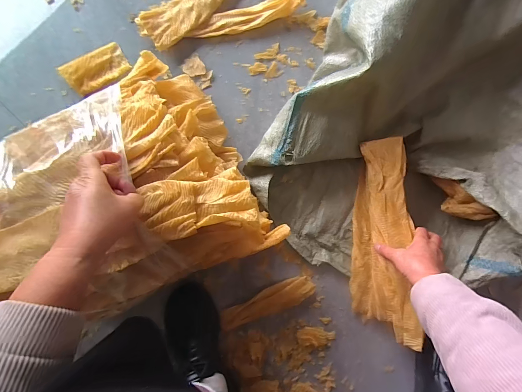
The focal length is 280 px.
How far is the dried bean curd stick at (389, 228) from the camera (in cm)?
51.9
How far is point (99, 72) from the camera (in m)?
0.548
